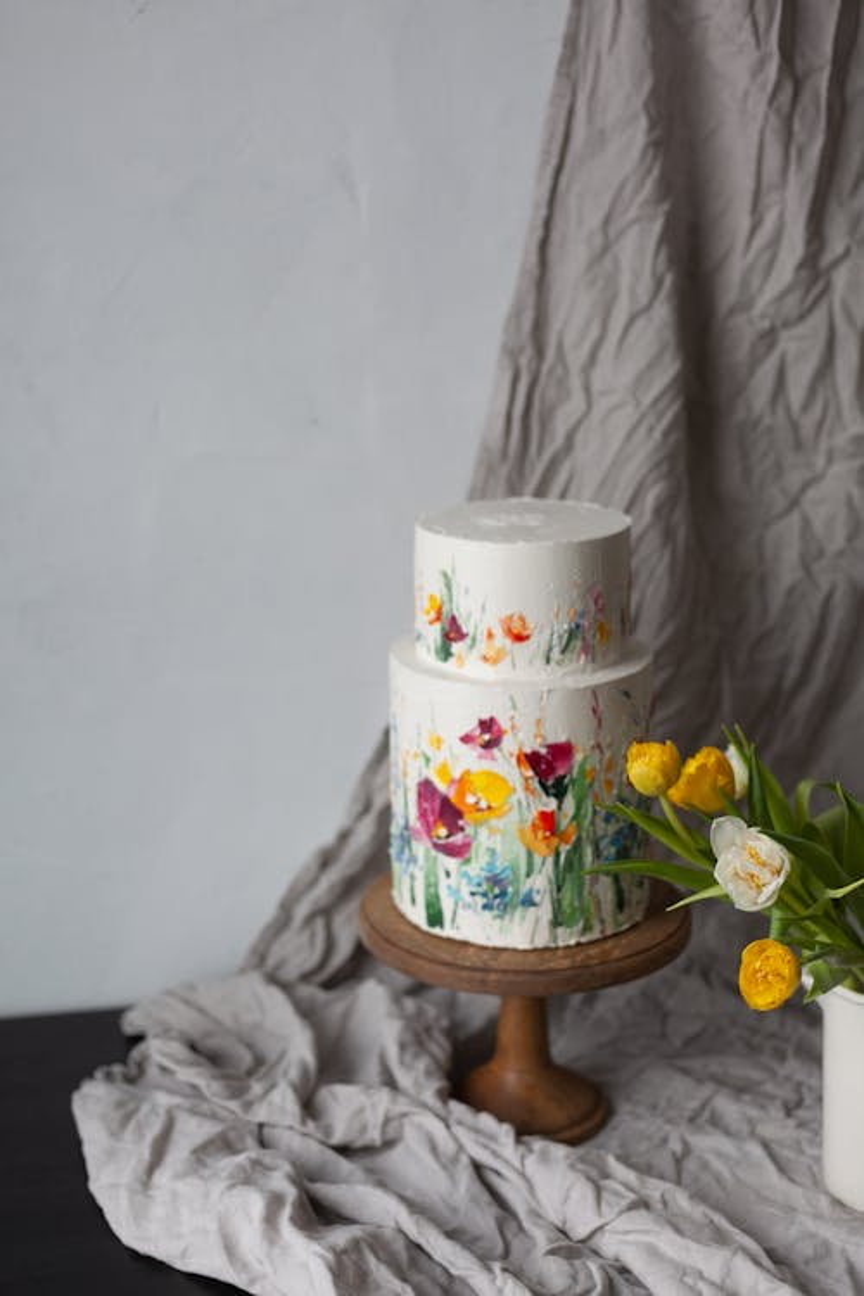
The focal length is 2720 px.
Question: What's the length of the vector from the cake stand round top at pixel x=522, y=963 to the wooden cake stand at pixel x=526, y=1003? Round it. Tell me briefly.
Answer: Roughly 0.1 m.

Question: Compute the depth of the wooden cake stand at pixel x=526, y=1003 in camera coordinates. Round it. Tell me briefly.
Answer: 1.7 m, roughly.

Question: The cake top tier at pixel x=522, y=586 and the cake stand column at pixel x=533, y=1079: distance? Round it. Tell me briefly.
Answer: Roughly 0.3 m in a straight line.

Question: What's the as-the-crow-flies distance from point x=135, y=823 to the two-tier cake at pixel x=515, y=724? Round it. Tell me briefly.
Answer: It comes to 0.4 m.

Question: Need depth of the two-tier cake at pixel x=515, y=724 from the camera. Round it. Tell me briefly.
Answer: Close to 1.6 m.

